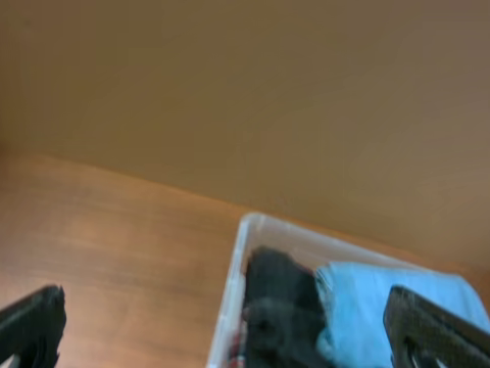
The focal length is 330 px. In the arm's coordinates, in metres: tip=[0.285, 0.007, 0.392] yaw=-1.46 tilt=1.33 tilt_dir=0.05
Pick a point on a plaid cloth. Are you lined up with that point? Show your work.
Plaid cloth: at (237, 349)
Going straight down, the gripper lands: below the image
Gap right in the image ≈ 0.091 m
Gap up in the image ≈ 0.131 m
Image right, in the arm's axes = (cos(yaw), sin(yaw)) = (cos(-1.46), sin(-1.46)) = (0.111, -0.994)
Image up, in the arm's axes = (-sin(yaw), cos(yaw)) = (0.994, 0.111)
Move = gap right * image right + gap up * image up = 0.091 * (0.111, -0.994) + 0.131 * (0.994, 0.111) = (0.140, -0.076) m
New position = tip + move = (0.285, 0.007) + (0.140, -0.076) = (0.425, -0.069) m
Length of the move = sqrt(0.140^2 + (-0.076)^2) = 0.159 m
Lined up (within 0.02 m)? 0.159 >= 0.02, so no
